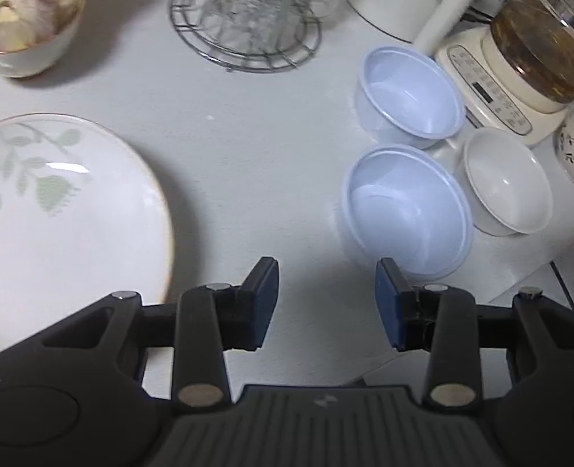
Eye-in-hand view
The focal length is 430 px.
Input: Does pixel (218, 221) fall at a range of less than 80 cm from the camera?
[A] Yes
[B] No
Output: [A] Yes
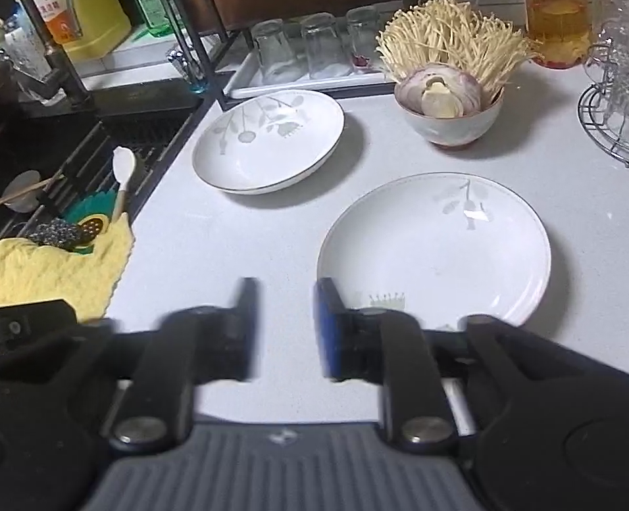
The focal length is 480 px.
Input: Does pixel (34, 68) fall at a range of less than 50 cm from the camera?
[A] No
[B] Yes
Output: [A] No
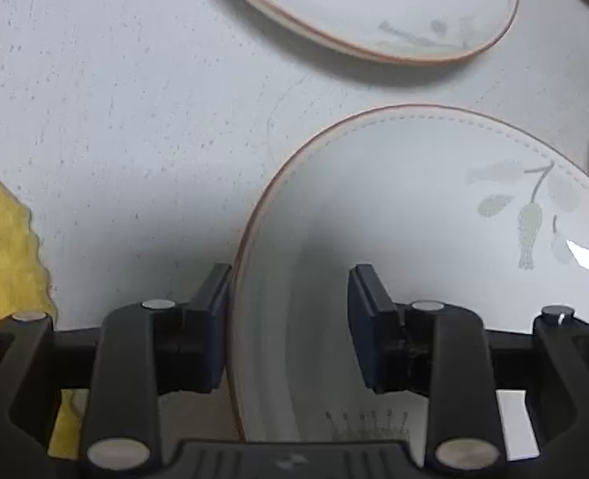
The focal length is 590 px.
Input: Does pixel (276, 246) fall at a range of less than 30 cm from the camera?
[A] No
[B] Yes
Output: [B] Yes
